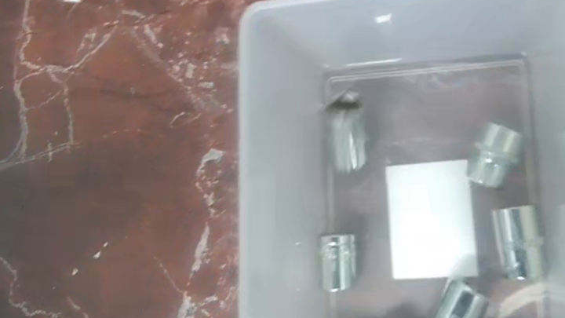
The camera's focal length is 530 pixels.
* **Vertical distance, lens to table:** 23.5cm
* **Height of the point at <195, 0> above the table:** 0.0cm
